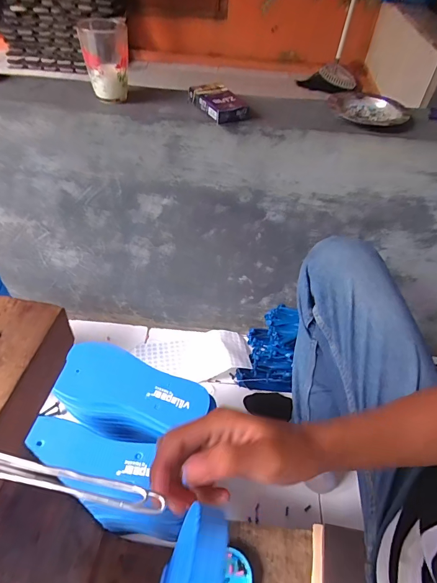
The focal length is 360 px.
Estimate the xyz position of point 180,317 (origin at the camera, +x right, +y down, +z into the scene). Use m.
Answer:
(-0.093, 0.065, 0.873)

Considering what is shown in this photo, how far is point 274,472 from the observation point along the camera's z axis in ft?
0.808

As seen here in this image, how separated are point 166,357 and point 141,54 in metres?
1.814

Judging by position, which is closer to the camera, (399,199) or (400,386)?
(400,386)

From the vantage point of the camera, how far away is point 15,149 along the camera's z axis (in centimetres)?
57.7

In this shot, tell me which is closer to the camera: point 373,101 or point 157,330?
point 373,101

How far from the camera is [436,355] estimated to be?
2.804 ft

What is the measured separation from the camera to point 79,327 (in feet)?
2.872

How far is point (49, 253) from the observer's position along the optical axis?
2.460ft

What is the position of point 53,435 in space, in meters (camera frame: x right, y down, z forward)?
(-0.218, 0.189, 0.469)

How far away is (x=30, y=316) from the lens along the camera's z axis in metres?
0.231

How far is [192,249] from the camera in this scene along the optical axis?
0.705 m

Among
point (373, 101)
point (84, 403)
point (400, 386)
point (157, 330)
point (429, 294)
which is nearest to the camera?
point (400, 386)

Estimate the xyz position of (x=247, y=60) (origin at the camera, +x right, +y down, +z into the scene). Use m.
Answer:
(0.162, -1.269, 1.963)

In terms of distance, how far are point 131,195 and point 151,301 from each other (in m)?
0.284

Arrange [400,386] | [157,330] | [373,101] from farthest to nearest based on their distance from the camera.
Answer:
[157,330], [373,101], [400,386]

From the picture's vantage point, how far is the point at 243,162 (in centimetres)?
56.8

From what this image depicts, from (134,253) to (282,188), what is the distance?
0.326 meters

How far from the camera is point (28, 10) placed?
1623mm

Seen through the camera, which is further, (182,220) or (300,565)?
(182,220)

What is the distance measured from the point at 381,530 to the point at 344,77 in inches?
80.54

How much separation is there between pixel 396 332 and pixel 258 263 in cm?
32.1

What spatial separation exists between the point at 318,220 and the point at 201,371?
419 millimetres
